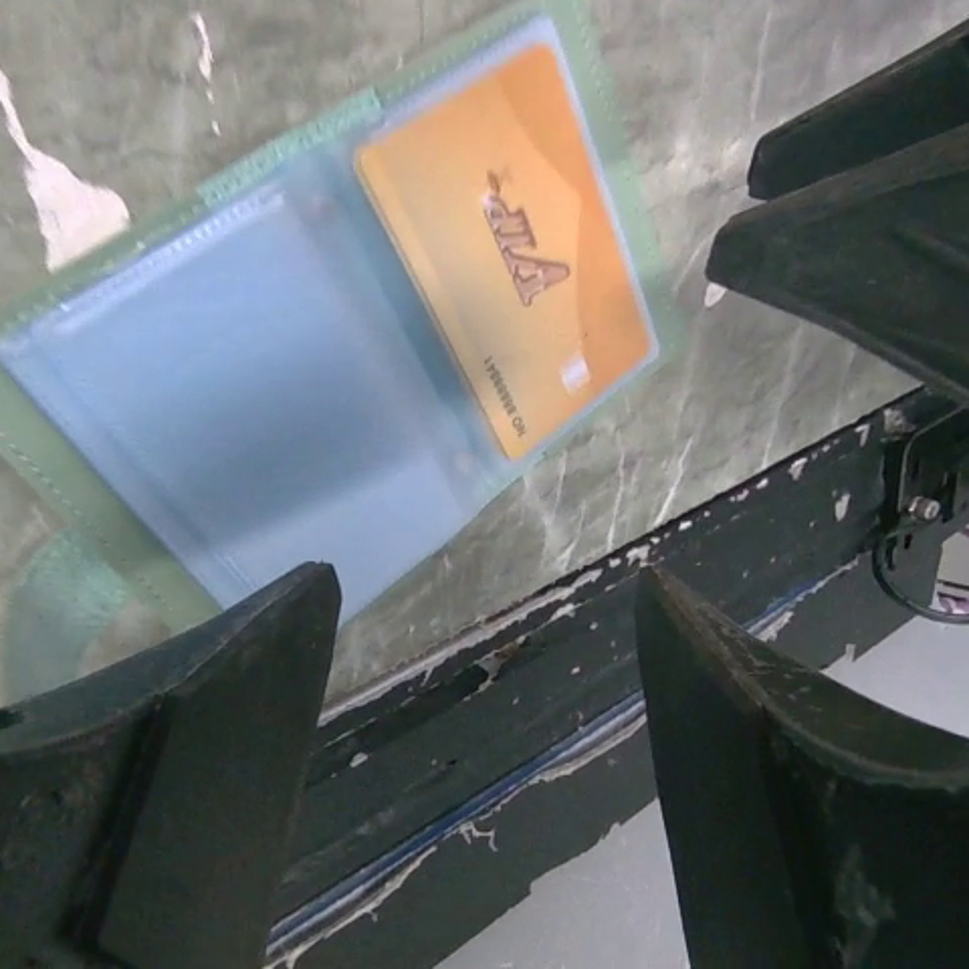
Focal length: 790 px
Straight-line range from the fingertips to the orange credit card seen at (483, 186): 9.3 centimetres.
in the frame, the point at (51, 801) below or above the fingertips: Below.
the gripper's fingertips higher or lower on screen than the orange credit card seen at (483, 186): Lower.
